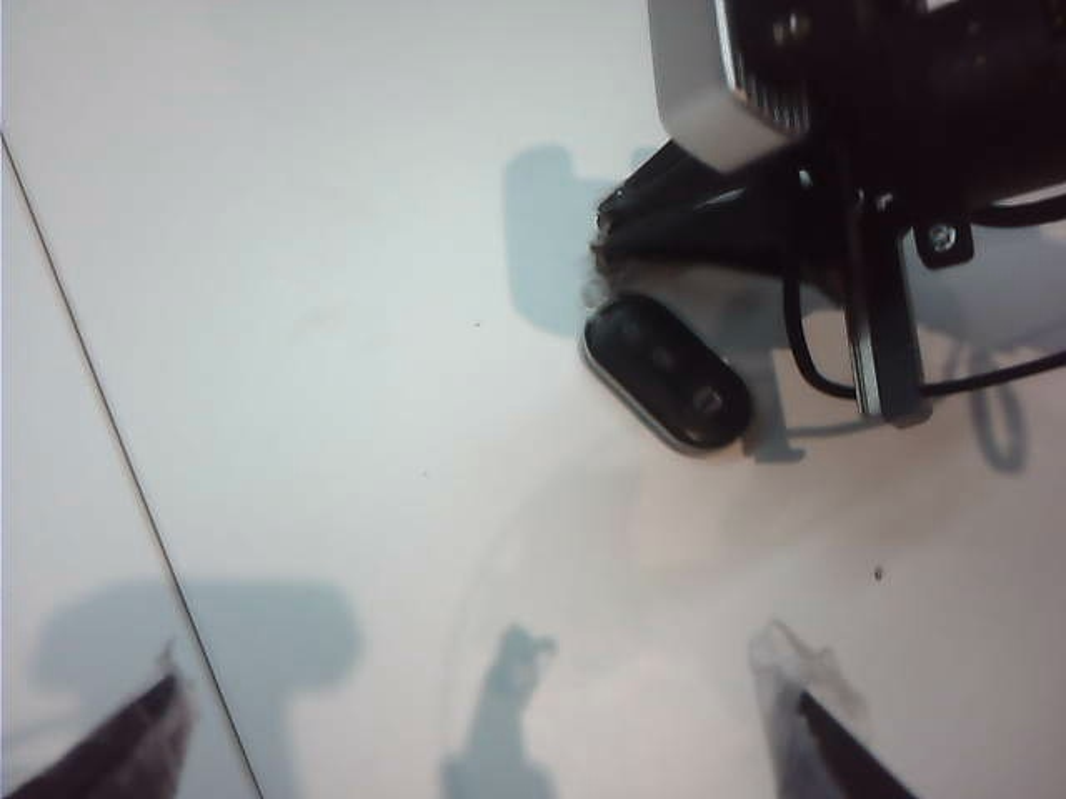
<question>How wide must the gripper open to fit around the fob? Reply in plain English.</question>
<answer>Around 3.5 centimetres across.</answer>
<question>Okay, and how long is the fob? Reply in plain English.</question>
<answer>It comes to about 6.7 centimetres.</answer>
